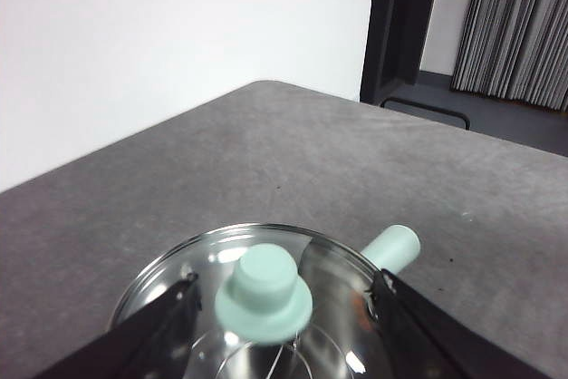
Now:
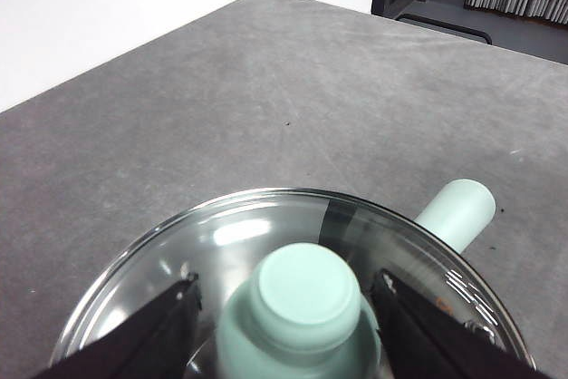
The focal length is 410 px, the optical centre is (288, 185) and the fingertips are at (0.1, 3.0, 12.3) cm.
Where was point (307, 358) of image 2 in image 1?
[269, 306]
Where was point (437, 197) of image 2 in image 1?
[376, 238]
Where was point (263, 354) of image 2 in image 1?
[244, 309]
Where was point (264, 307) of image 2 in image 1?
[243, 276]
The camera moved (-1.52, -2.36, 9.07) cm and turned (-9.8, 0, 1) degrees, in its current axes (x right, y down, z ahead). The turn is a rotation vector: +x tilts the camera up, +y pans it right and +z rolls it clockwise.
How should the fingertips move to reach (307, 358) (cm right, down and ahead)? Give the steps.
Match in image 1: (269, 306)
Lens distortion: small
With the camera's turn undone = (269, 306) rotated by (9.8, 0, -1) degrees = (271, 233)
Parallax in y = 233 - 358 = -125 px
Pixels from centre = 233 - 185 = 48 px
Depth = (focal length · move down - pixels from centre · move ahead) / parallax = (410 · (-2.36) - 48 · 9.07) / (-125) = (-967.6 - 435.36) / (-125) = -1402.96 / (-125) = 11.2 cm
Right of the camera = (x - centre x) · depth / focal length = (307 - 288) · 11.2 / 410 = 0.5 cm
Down from the camera = (y - centre y) · depth / focal length = (358 - 185) · 11.2 / 410 = 4.7 cm
Offset = (right, down, depth) - fingertips = (0.5, 4.7, 11.2) - (0.1, 3.0, 12.3) = (0.4, 1.7, -1.1) cm
Would the fingertips close on that exact spot? maybe
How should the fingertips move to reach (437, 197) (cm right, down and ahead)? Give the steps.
Match in image 1: (376, 238)
Lens distortion: small
With the camera's turn undone = (376, 238) rotated by (9.8, 0, -1) degrees = (376, 166)
Parallax in x = 376 - 437 = -61 px
Pixels from centre = 376 - 288 = 88 px
Depth = (focal length · move right - pixels from centre · move ahead) / parallax = (410 · (-1.52) - 88 · 9.07) / (-61) = (-623.2 - 798.16) / (-61) = -1421.36 / (-61) = 23.3 cm
Right of the camera = (x - centre x) · depth / focal length = (437 - 288) · 23.3 / 410 = 8.5 cm
Down from the camera = (y - centre y) · depth / focal length = (197 - 185) · 23.3 / 410 = 0.7 cm
Offset = (right, down, depth) - fingertips = (8.5, 0.7, 23.3) - (0.1, 3.0, 12.3) = (8.4, -2.3, 11.0) cm
Would the fingertips close on that exact spot? no
